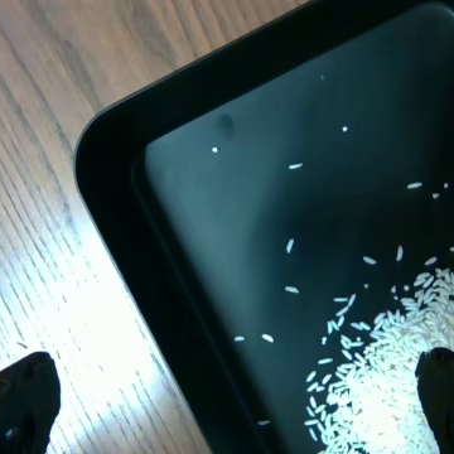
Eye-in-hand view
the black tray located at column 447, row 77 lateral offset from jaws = Right 95 mm.
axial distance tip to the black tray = 121 mm.
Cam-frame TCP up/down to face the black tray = Up.
